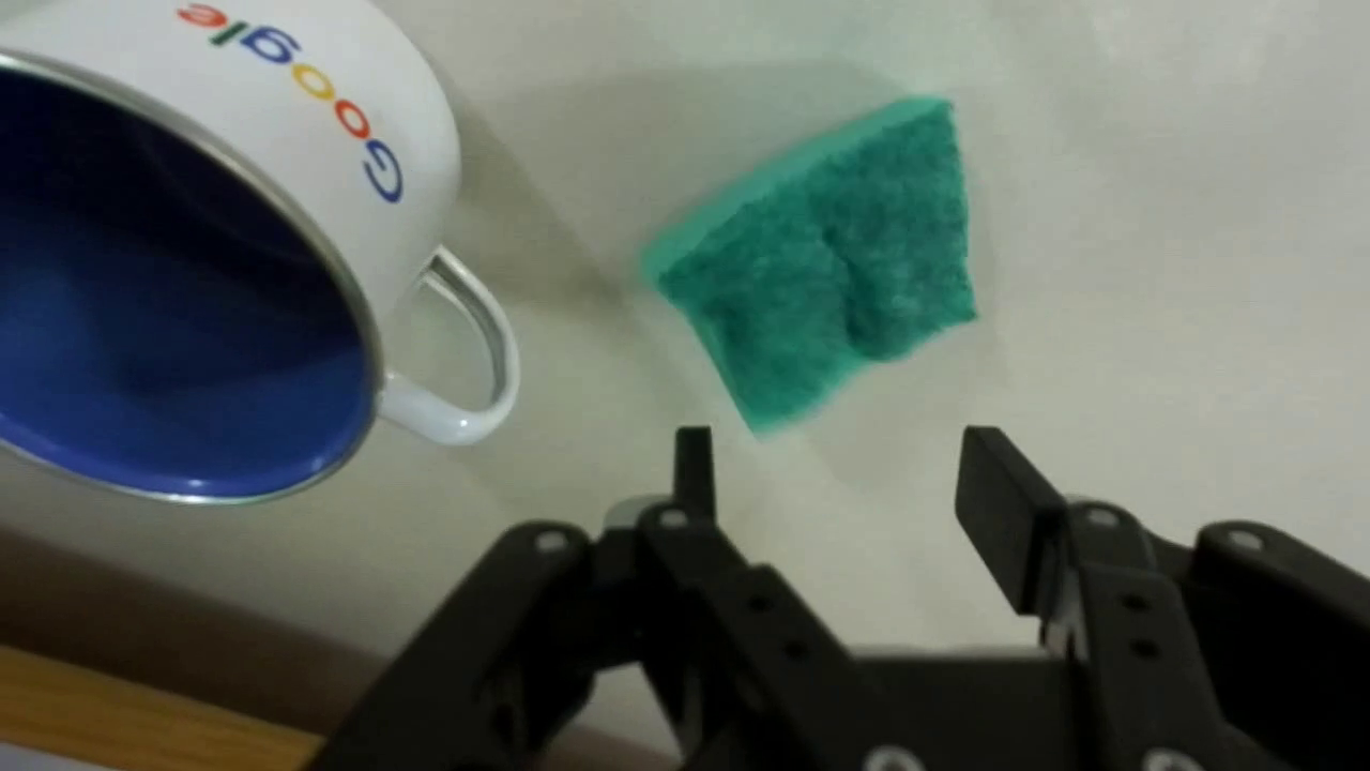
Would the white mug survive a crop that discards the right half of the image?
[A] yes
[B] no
A
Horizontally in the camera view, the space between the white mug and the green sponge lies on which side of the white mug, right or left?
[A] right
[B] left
A
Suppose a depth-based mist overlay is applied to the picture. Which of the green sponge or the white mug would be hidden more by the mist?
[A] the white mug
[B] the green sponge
B
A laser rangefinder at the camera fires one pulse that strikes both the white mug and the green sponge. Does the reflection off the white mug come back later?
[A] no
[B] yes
A
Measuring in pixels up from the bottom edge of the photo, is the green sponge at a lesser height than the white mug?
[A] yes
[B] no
A
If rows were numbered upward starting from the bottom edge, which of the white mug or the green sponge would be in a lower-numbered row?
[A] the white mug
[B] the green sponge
B
